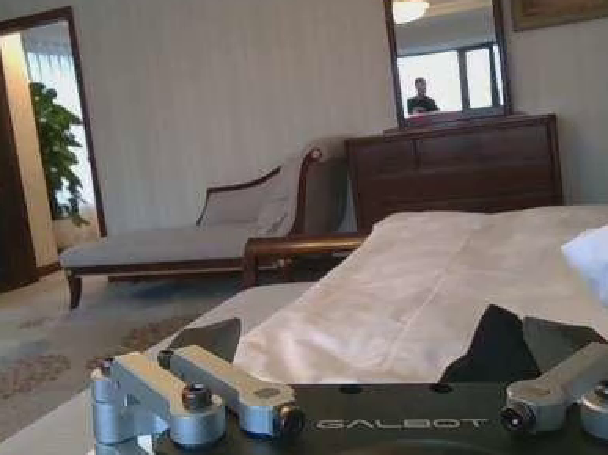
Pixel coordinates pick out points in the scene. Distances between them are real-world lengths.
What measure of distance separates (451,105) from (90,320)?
97.52 inches

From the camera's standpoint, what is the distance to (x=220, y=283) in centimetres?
414.4

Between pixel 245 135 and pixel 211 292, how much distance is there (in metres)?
1.077

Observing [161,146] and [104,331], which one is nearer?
[104,331]

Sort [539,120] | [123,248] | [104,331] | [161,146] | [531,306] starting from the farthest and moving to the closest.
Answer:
[161,146] → [123,248] → [104,331] → [539,120] → [531,306]

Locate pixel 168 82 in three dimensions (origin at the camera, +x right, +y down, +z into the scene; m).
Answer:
(-0.941, -1.021, 4.341)

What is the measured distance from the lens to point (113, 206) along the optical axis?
469.2 centimetres

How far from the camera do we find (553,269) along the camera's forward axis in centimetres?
108.2

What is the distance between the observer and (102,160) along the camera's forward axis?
4.656 m

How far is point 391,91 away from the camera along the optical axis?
149.53 inches

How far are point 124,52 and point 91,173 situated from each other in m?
0.937

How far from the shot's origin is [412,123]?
3755 mm

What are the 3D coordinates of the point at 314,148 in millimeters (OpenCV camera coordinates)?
(60, -429, 3310)

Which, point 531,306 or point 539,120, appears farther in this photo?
point 539,120

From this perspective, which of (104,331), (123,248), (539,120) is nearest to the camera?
(539,120)

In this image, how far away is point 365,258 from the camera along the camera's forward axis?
147.0cm

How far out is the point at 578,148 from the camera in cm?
346.9

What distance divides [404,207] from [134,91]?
2.223m

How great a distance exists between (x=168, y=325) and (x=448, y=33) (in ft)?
7.567

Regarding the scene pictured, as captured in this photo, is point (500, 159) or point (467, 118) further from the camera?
point (467, 118)

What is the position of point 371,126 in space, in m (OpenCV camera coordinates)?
(0.429, -0.647, 3.884)

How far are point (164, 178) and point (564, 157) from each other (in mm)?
2710

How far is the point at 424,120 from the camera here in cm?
372.7
